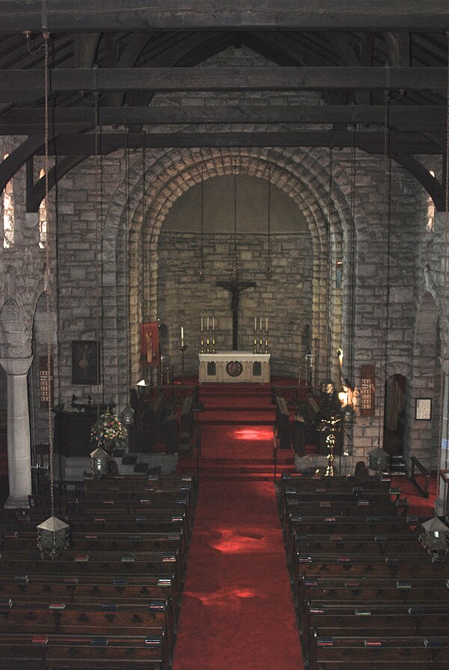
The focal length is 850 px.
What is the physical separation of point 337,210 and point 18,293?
8.54 meters

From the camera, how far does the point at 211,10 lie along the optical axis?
300 inches

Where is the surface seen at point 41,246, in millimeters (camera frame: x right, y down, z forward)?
(-3872, -1877, 17969)

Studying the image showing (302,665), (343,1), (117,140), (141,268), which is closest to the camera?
(343,1)

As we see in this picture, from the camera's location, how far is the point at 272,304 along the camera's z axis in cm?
2831

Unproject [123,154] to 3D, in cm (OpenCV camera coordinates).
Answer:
(-234, -417, 1959)

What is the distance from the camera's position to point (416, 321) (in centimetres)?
1939

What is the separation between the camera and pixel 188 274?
27.8 m

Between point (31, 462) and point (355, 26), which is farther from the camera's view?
point (31, 462)

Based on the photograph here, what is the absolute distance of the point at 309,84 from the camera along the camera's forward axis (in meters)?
9.82

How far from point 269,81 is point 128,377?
11940mm

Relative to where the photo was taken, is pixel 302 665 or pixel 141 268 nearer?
pixel 302 665

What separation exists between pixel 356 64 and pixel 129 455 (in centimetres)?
1140

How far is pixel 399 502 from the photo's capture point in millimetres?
15484

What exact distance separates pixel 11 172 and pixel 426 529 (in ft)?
28.5

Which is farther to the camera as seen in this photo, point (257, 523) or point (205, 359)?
point (205, 359)

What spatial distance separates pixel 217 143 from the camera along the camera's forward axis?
15.0 metres

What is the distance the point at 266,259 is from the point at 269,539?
14.3 metres

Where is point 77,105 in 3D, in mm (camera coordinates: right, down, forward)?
(-2944, -4608, 17000)

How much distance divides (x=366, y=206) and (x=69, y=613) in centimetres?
1260

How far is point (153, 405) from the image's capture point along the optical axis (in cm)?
2114

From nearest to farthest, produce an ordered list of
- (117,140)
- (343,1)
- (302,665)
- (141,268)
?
(343,1)
(302,665)
(117,140)
(141,268)

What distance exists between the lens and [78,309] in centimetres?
2022
